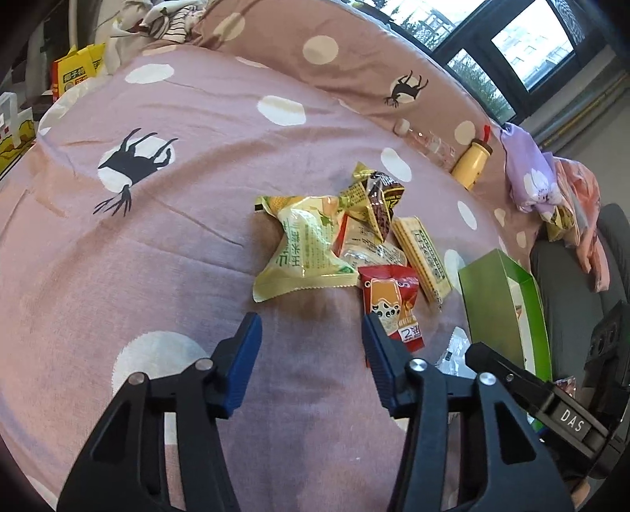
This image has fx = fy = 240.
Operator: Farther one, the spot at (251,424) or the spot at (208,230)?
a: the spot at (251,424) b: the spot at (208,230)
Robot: b
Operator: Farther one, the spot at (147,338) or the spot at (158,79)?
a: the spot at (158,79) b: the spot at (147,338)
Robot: a
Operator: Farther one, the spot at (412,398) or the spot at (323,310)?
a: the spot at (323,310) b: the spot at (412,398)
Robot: a
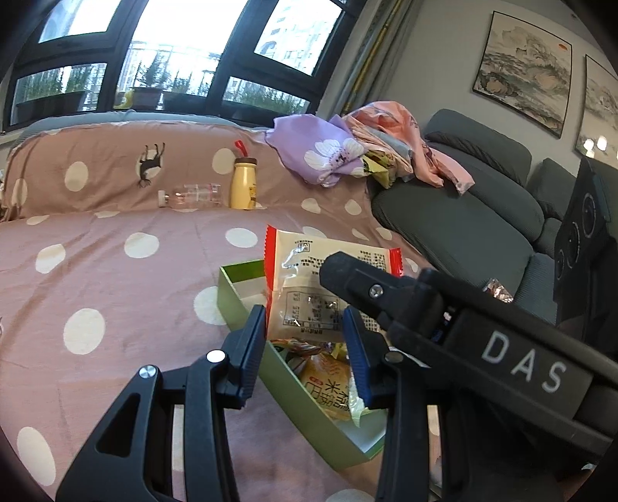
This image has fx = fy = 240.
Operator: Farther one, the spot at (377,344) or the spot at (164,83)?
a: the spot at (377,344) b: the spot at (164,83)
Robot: b
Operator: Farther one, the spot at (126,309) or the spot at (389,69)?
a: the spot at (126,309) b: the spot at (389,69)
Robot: b
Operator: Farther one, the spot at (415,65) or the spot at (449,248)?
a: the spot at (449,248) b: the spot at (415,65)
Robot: b
